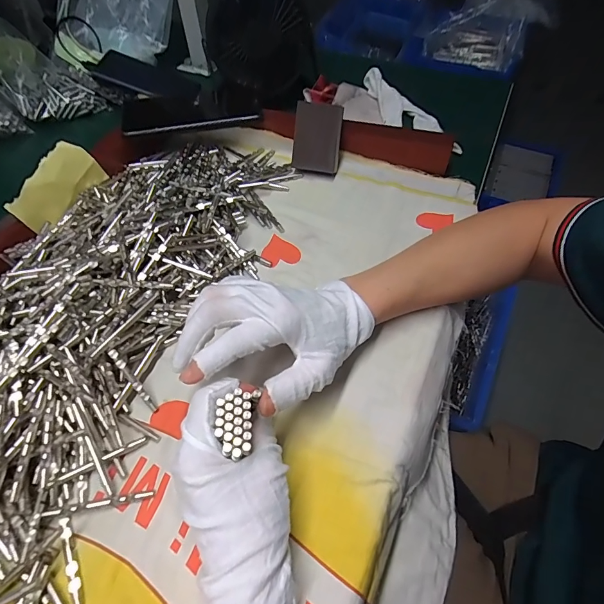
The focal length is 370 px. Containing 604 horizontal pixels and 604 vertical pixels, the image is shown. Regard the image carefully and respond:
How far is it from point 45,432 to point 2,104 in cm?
46.2

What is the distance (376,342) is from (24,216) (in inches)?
13.63

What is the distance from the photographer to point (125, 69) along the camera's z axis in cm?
53.3

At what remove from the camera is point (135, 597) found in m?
0.22

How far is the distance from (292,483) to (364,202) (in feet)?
0.95

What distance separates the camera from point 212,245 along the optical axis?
366 millimetres

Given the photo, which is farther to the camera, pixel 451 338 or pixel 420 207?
pixel 420 207

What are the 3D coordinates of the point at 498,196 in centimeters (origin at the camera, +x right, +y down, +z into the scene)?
(73.1, -39.1, 139.5)

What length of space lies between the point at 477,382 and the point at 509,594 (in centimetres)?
48.5

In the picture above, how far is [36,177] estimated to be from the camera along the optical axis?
359 millimetres

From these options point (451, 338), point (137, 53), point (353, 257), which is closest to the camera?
point (451, 338)

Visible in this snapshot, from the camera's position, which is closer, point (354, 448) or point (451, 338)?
point (354, 448)

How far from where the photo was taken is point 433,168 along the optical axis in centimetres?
42.4

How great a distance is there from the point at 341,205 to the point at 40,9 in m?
0.62

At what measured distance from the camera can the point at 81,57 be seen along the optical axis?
502mm

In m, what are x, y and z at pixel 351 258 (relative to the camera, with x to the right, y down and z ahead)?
(0.049, -0.043, 0.374)

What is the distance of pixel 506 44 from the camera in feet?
3.28

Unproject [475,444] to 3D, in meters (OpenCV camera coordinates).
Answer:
(0.196, 0.161, 0.423)

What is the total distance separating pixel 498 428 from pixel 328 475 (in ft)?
1.76

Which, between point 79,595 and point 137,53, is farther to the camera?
point 137,53

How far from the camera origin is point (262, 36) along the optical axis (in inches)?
20.08

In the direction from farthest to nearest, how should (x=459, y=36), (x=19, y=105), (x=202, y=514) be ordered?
1. (x=459, y=36)
2. (x=19, y=105)
3. (x=202, y=514)

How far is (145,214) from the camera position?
35.1cm
